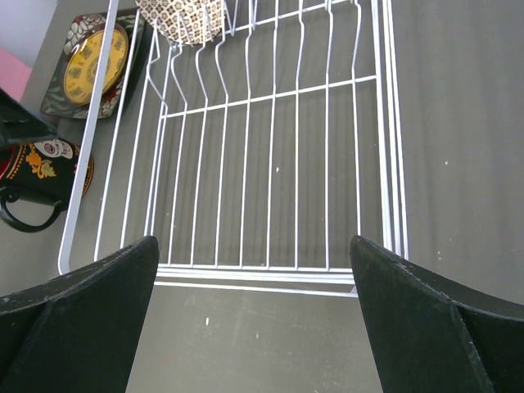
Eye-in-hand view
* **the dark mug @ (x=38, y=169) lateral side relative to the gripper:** left
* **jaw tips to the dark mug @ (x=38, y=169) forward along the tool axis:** 220 mm
